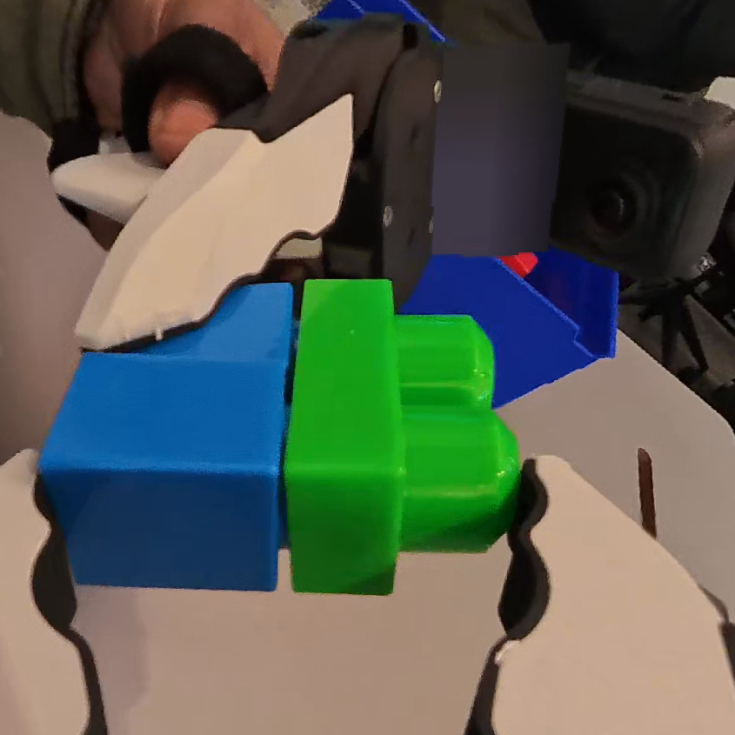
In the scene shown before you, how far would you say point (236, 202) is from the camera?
148mm

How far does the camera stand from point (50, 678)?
0.069 m

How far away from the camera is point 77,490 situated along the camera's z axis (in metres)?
0.105

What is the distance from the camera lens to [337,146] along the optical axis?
18.5cm

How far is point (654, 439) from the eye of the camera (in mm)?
727

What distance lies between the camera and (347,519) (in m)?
0.111

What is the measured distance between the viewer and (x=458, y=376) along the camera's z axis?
0.140 metres

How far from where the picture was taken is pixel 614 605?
0.089 meters

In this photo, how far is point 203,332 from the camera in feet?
0.451
